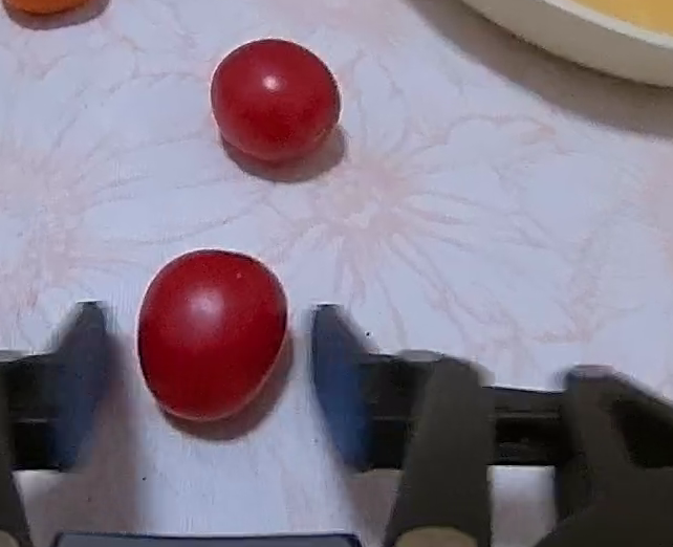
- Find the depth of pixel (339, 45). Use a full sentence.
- Pixel (339, 45) has a depth from the camera of 22.5 centimetres.
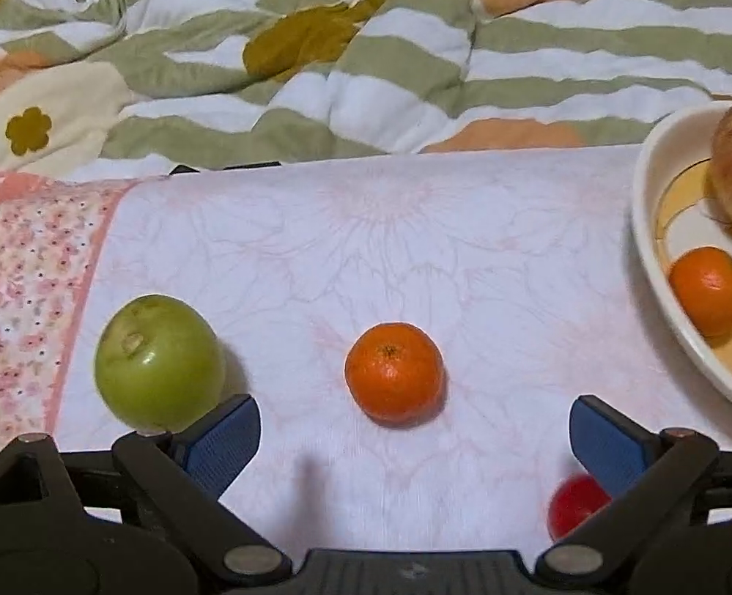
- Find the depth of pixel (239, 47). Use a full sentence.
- Pixel (239, 47) has a depth from the camera of 62.1 centimetres.
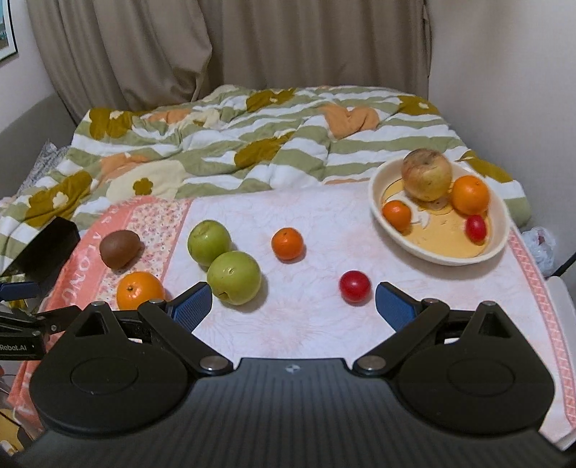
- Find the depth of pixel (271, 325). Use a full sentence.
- Pixel (271, 325) has a depth from the camera of 24.8 centimetres.
